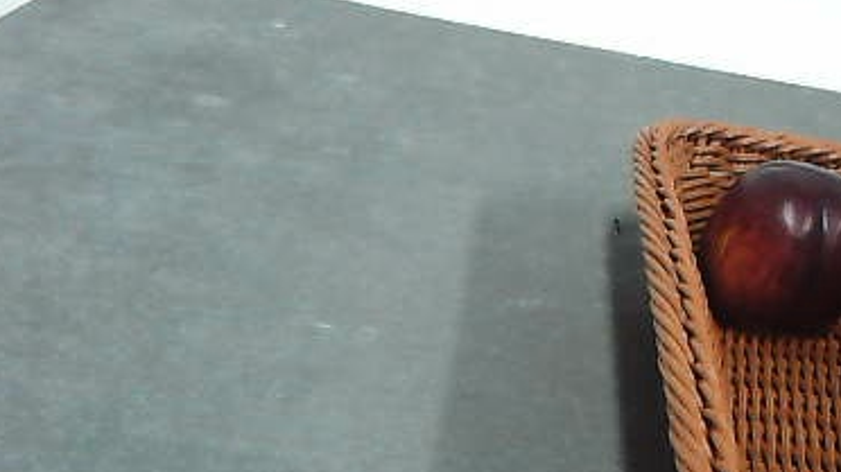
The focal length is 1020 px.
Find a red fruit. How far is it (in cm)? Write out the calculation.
Position in the image: (787, 236)
Opposite edges: (781, 327), (788, 163)
Size in pixels = sqrt((788 - 781)**2 + (327 - 163)**2) = 164 px
Actual size ~ 6.2 cm
Depth = focal length * actual size / size in pixels = 1020 * 6.2 / 164 = 38.6 cm
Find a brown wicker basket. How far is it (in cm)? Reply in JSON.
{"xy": [783, 421], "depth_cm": 35.6}
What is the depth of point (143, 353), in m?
0.338
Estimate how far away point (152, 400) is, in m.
0.319
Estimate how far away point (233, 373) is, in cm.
33.9
